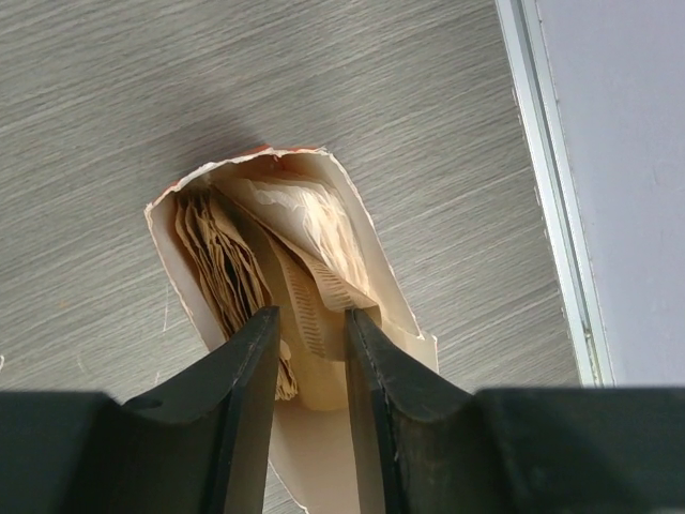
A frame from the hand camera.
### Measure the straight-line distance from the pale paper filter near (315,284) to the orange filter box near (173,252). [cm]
Roughly 4.8 cm.

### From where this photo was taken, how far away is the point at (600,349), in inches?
The point at (600,349) sits about 14.6 in away.

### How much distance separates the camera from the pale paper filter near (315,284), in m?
It's roughly 0.159 m from the lens.

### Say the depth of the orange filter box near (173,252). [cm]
Estimated at 14.8 cm.

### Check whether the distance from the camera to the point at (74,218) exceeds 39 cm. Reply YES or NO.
NO.

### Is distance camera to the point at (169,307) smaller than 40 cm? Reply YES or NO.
YES.

